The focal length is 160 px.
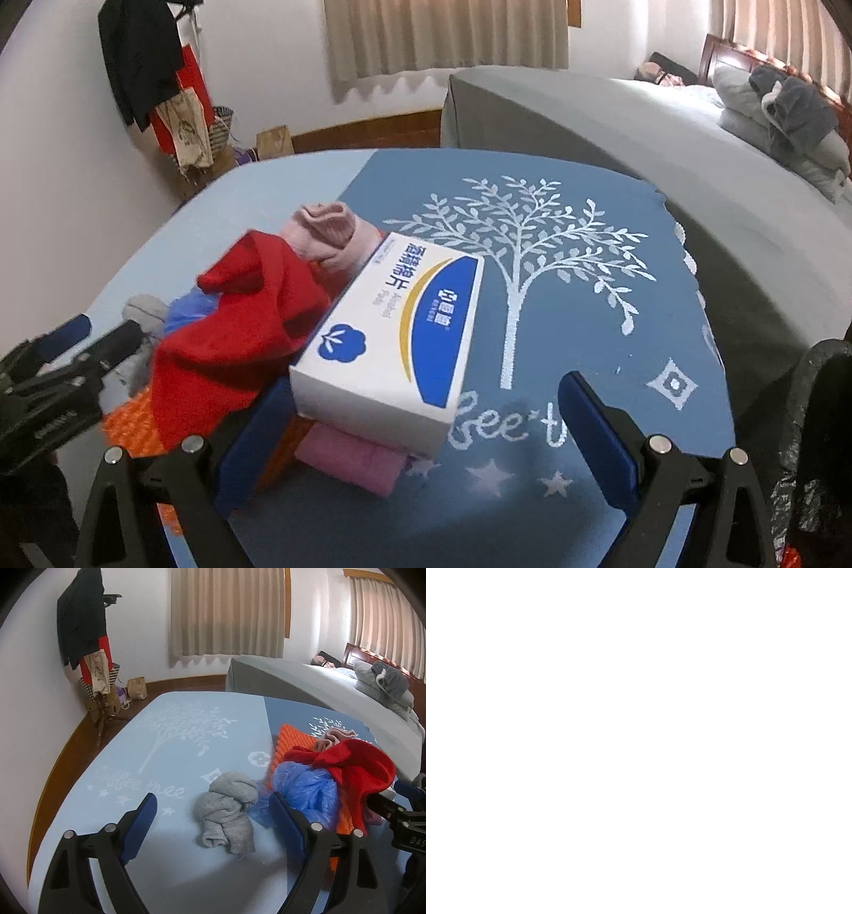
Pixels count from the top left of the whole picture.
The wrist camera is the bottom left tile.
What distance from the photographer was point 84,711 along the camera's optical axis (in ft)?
3.720

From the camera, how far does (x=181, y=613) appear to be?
1.313m

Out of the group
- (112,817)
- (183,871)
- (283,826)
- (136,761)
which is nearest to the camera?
(283,826)

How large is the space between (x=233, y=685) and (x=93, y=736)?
140.2 centimetres

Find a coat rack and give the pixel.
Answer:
(88, 634)

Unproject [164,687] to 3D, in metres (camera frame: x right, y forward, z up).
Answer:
(-0.599, 1.862, 0.767)

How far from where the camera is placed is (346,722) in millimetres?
317

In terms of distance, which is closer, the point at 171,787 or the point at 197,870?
the point at 197,870

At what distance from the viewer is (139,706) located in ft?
5.309

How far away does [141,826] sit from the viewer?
84 mm

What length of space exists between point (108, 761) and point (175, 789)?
120 millimetres

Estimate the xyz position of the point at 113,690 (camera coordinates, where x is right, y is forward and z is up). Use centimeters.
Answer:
(-98.6, 132.8, 58.0)

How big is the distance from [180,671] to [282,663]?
3.943 feet

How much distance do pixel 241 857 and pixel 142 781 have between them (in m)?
0.139

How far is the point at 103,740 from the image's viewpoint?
1119 mm

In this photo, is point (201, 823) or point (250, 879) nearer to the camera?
point (250, 879)

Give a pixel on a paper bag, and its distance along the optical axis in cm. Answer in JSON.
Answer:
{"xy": [136, 688], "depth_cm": 164.5}

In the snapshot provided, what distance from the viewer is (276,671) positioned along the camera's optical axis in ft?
3.225

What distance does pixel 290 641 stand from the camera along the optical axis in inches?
74.10
